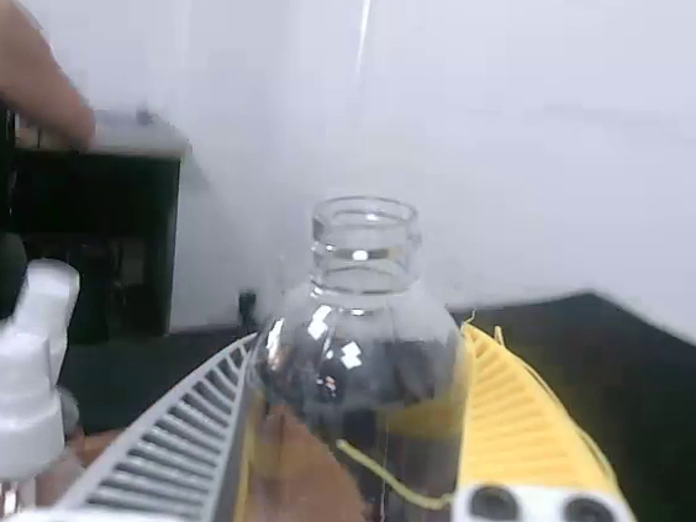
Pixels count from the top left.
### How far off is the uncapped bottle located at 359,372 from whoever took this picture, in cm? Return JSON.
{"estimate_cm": 10}

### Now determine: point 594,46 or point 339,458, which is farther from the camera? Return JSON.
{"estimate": "point 594,46"}

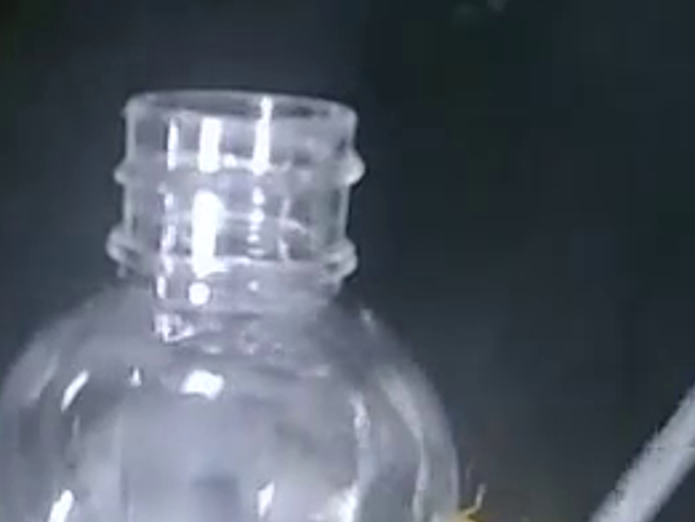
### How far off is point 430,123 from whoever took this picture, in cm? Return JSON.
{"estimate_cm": 15}

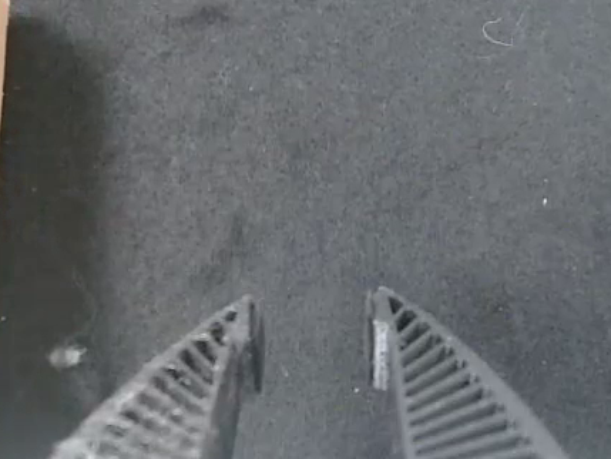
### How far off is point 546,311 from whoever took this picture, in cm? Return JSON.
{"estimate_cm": 17}

